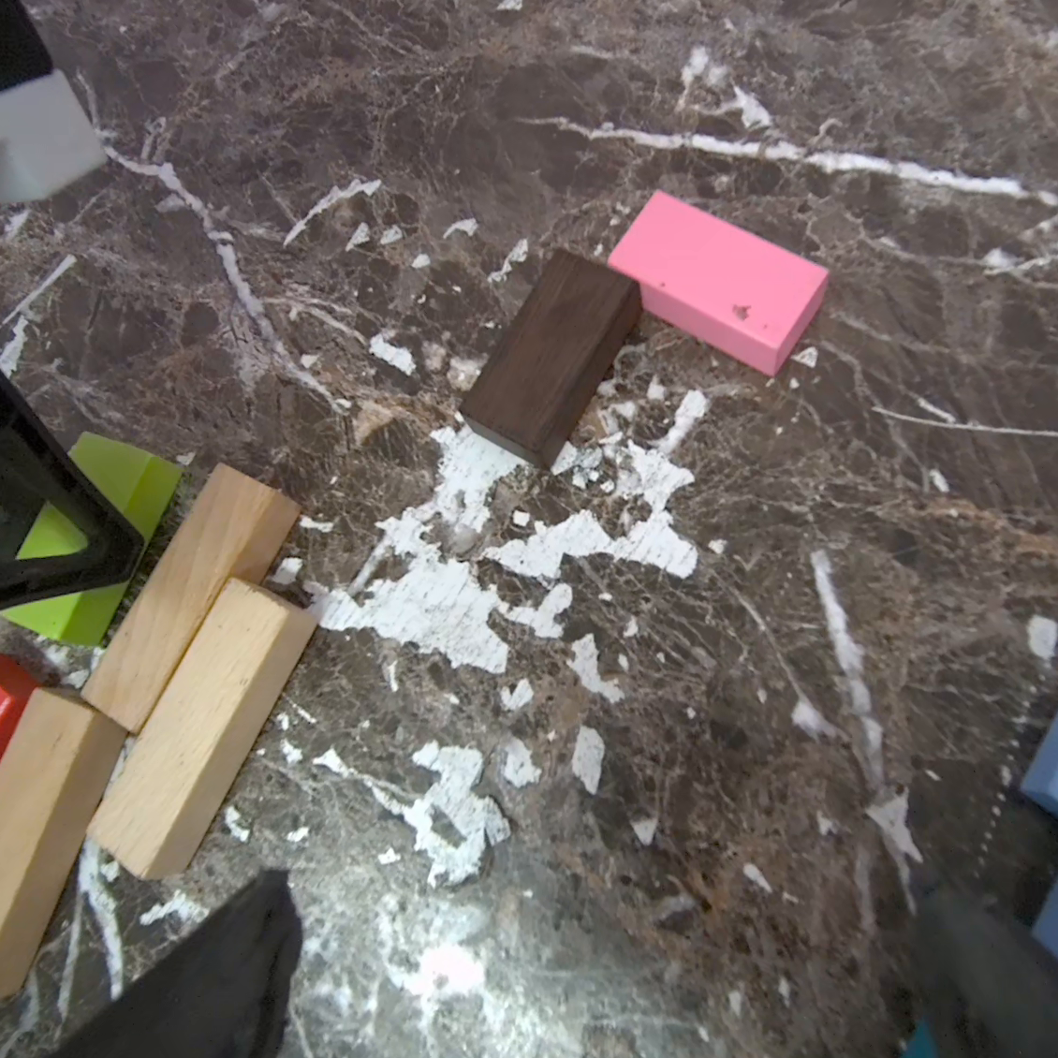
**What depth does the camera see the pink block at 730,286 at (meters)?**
0.185

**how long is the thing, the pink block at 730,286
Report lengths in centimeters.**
6.2

